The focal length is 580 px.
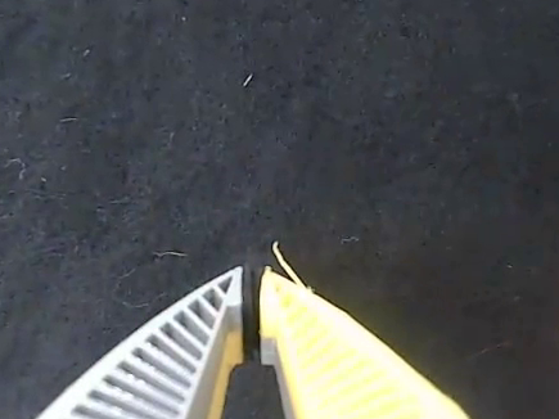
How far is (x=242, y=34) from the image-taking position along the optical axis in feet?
0.555

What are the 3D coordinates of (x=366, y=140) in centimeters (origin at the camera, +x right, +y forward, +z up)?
(2.4, 16.2, 1.9)

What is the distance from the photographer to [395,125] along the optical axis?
0.163 metres

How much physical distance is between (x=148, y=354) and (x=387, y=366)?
40 mm

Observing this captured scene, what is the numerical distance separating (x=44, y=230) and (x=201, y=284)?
0.149 feet

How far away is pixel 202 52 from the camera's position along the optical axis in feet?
0.552

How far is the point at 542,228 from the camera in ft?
0.512

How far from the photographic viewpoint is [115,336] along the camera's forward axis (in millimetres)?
153

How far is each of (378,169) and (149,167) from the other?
6.3 cm

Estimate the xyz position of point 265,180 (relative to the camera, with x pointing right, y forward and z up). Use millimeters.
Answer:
(-4, 160, 8)

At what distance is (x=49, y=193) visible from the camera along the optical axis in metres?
0.161

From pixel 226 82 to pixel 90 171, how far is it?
45 millimetres

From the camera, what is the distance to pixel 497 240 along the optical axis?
15.6 cm

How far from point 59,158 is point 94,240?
0.026 metres

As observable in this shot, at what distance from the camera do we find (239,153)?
162 millimetres

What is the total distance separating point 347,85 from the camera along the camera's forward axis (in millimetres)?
165

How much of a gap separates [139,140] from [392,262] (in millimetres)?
77

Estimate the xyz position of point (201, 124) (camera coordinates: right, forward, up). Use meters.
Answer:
(-0.022, 0.164, 0.024)
